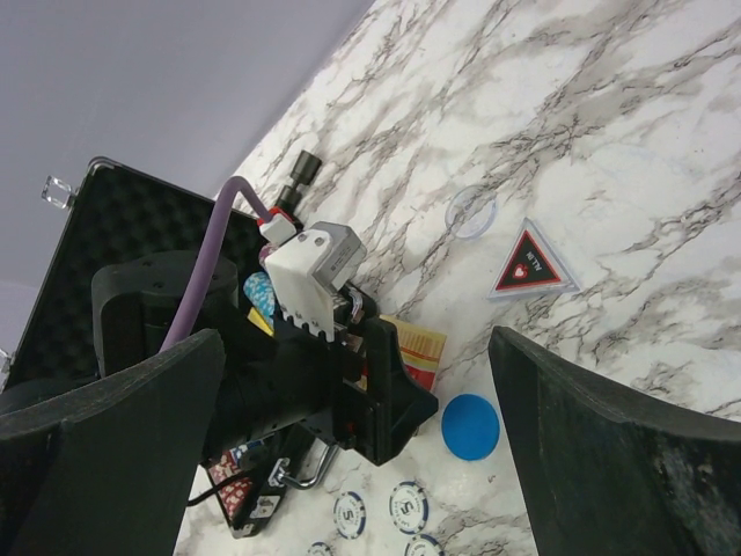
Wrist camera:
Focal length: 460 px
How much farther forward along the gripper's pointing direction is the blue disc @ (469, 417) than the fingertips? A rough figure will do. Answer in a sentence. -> In the pointing direction, the distance still to close between the jaws and the blue disc @ (469, 417) is 0.07 m.
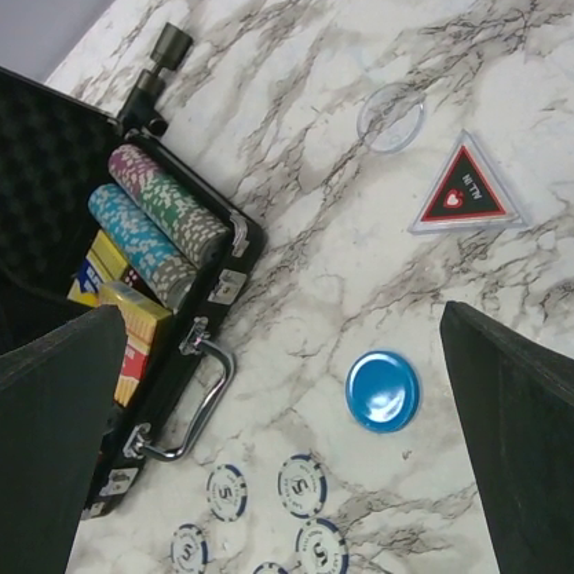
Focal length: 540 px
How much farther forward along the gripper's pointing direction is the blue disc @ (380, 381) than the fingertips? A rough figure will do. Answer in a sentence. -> In the pointing direction, the distance still to close between the jaws and the blue disc @ (380, 381) is 0.07 m.
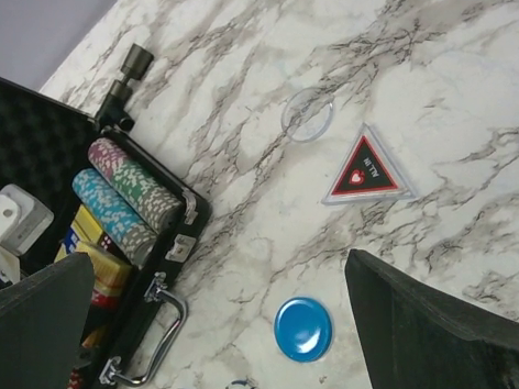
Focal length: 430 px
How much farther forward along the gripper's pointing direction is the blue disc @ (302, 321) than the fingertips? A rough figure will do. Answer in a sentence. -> In the pointing direction, the distance still to close between the jaws and the blue disc @ (302, 321) is 0.07 m.
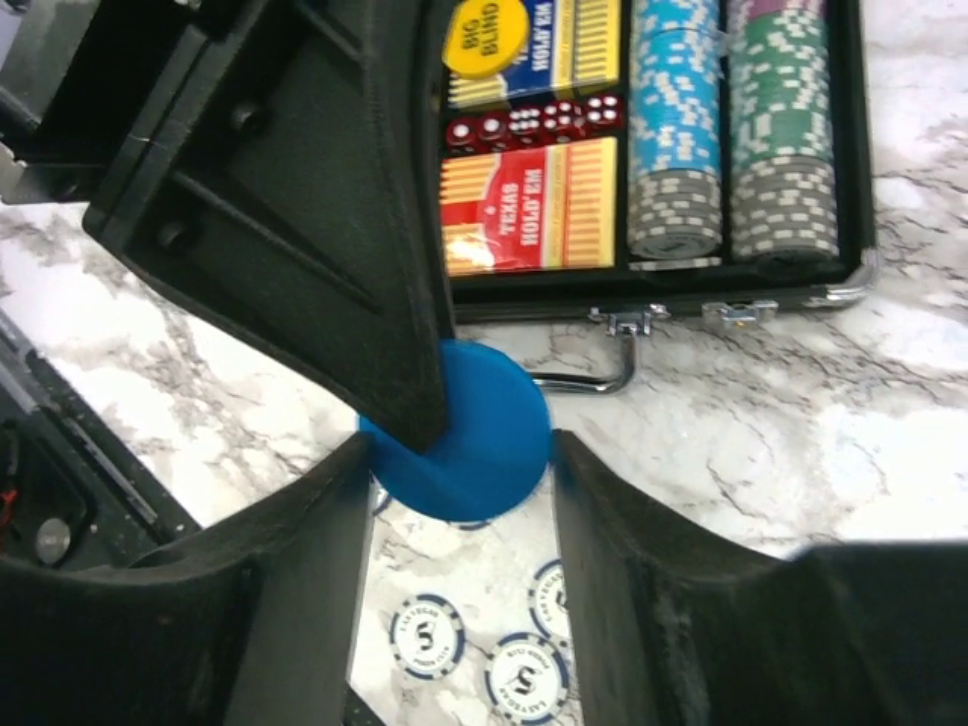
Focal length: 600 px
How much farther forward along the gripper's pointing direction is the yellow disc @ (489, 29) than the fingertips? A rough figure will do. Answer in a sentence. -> In the pointing direction, the distance still to close between the jaws and the yellow disc @ (489, 29) is 0.26 m.
